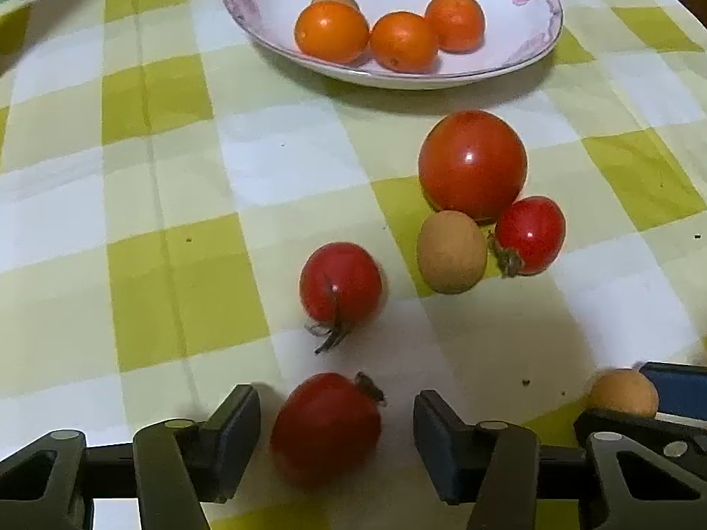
Query: If the picture were mirrored top-to-bottom, would the small red tomato near <326, 428> then sit nearer the top edge than the oval cherry tomato near <531, 233>?
Result: yes
Query: After the large tomato near <473, 165> and the small red tomato near <326, 428> trade places, the large tomato near <473, 165> ends up on which side of where it started in the image, left or right?
Result: left
Query: When shrinking the frame from the right edge only, which survives the crop longest, the tan round fruit near <450, 250> or the small red tomato near <326, 428>?
Result: the small red tomato
Query: If a level laser beam moves upward across the image from its bottom, which of the small red tomato near <326, 428> or the tan round fruit near <450, 250> does it cross first?
Result: the small red tomato
